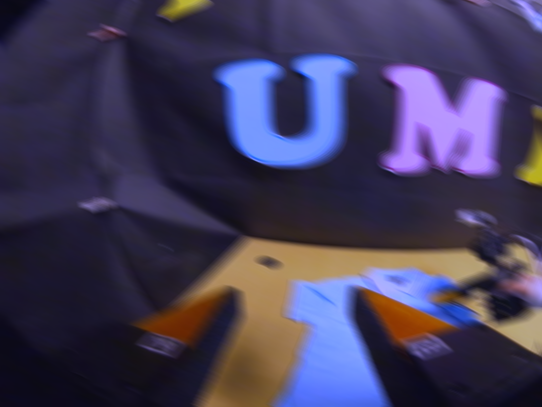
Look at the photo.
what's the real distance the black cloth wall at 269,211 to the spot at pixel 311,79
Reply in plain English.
Straight-line distance, the black cloth wall at 269,211 to the spot at pixel 311,79: 437mm.
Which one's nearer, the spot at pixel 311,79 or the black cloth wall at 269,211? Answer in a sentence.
Between the spot at pixel 311,79 and the black cloth wall at 269,211, the one more in the foreground is the spot at pixel 311,79.
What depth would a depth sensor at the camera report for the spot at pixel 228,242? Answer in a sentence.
As far as I can tell, the spot at pixel 228,242 is 803mm from the camera.
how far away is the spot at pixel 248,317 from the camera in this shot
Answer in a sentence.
The scene depth at the spot at pixel 248,317 is 451mm.
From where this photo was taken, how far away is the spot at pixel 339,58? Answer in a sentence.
The distance from the camera to the spot at pixel 339,58 is 411mm.
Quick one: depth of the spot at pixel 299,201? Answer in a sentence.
The distance from the camera to the spot at pixel 299,201 is 649mm.
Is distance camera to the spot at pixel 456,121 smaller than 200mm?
no
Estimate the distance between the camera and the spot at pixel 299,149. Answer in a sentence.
The spot at pixel 299,149 appears at a camera distance of 549mm.
